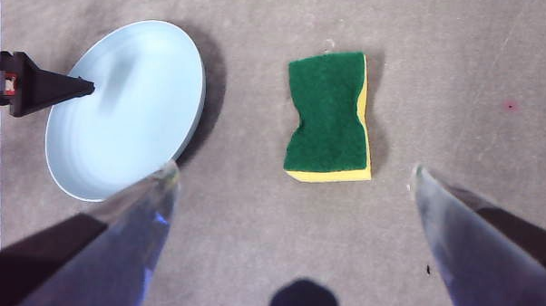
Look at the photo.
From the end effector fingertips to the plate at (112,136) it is 38.1cm.
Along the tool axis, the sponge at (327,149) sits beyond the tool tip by 17.1cm.
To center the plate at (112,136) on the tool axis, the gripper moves 20.2cm left and 12.9cm down.
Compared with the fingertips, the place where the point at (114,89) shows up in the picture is higher.
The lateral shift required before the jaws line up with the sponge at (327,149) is 2.3cm right.
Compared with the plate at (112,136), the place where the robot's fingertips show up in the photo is lower.
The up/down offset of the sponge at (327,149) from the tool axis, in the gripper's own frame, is 7.8cm down.
